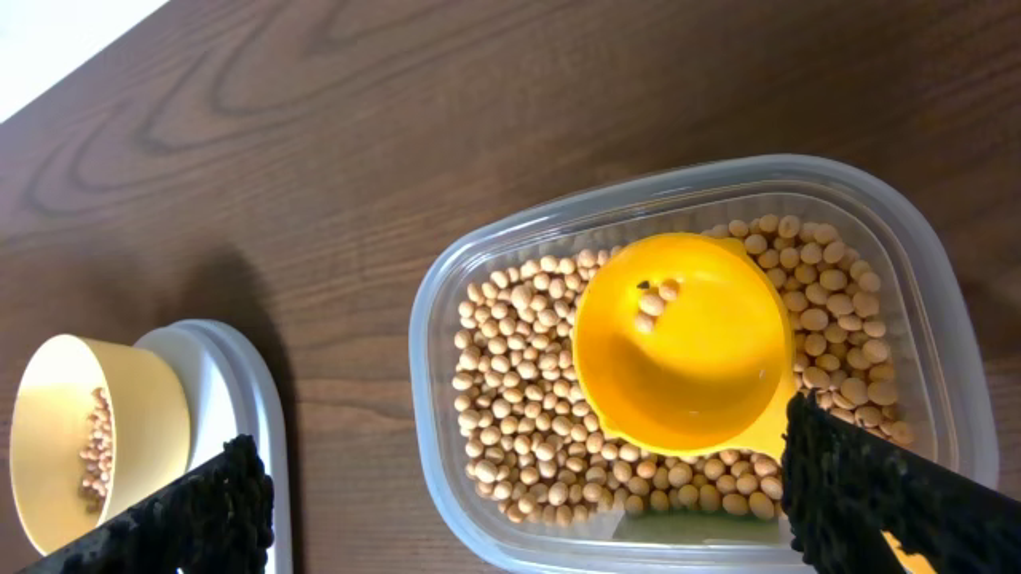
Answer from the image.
Q: What's the minimum gripper opening that fits around the yellow handled scoop? (in centimetres)
A: about 6.5 centimeters
Q: So how far away from us is the bowl in this picture? (in centimetres)
A: about 31.3 centimeters
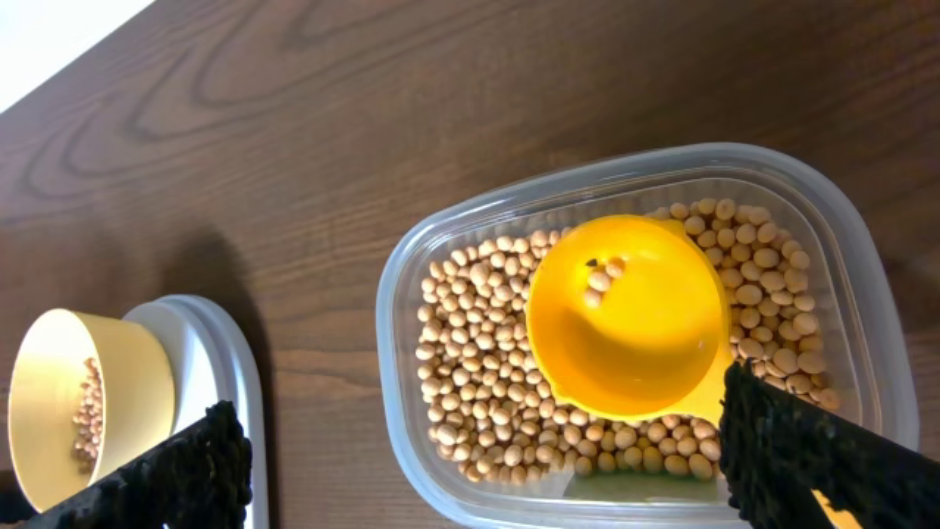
Q: What's the minimum gripper opening that fits around the scoop? (in centimetres)
A: about 6.4 centimeters
Q: So how far away from us is the scoop in this picture? (in centimetres)
A: about 17.6 centimeters
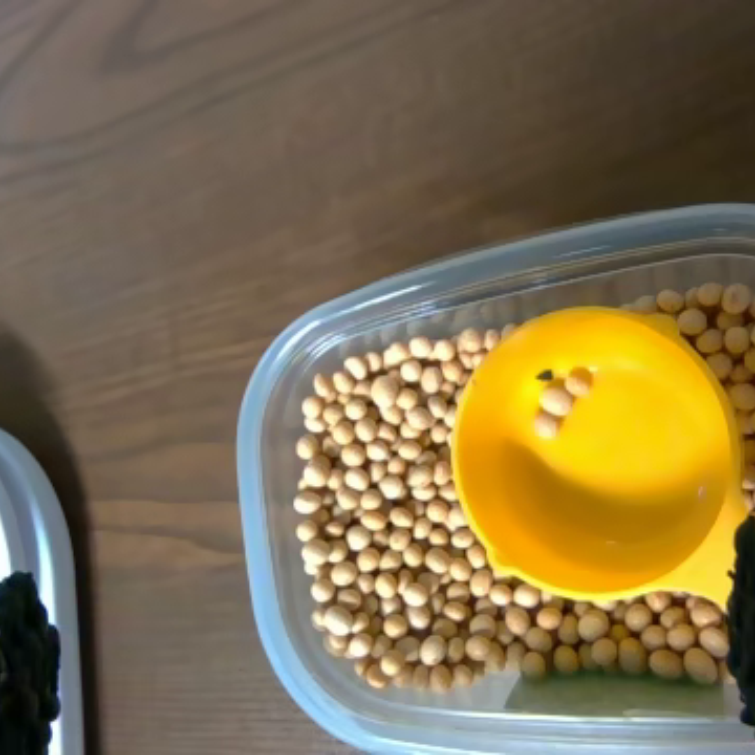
Q: What's the minimum gripper opening that fits around the yellow scoop? (in centimetres)
A: about 6.4 centimeters
Q: So how far away from us is the yellow scoop in this picture? (in centimetres)
A: about 17.6 centimeters
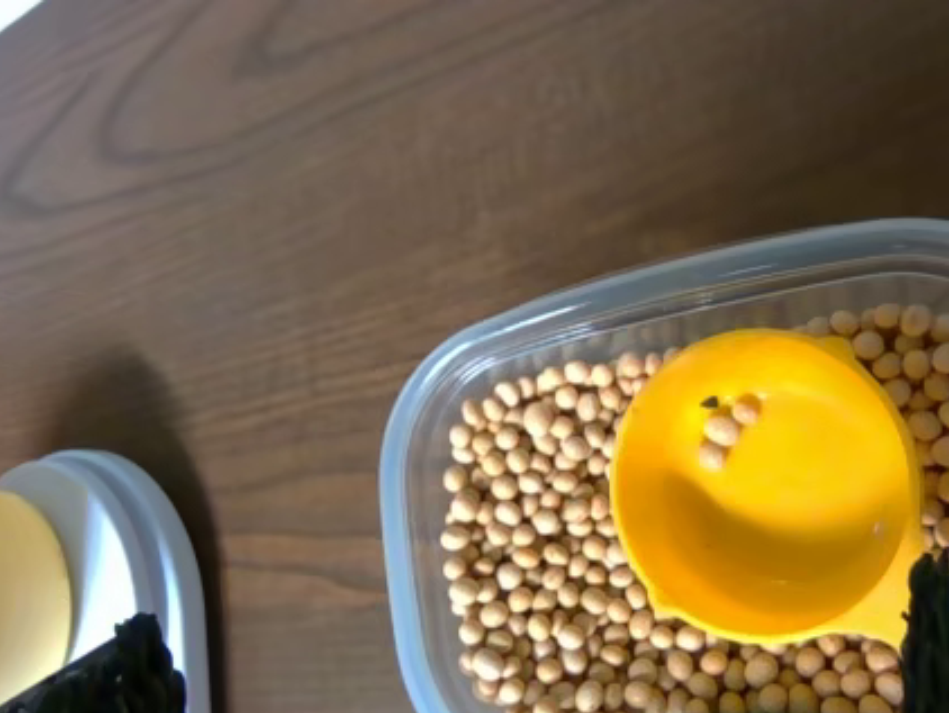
Q: What's the minimum gripper opening that fits around the near-empty scoop? (in centimetres)
A: about 6.4 centimeters
Q: So how far away from us is the bean tub in this picture? (in centimetres)
A: about 19.1 centimeters
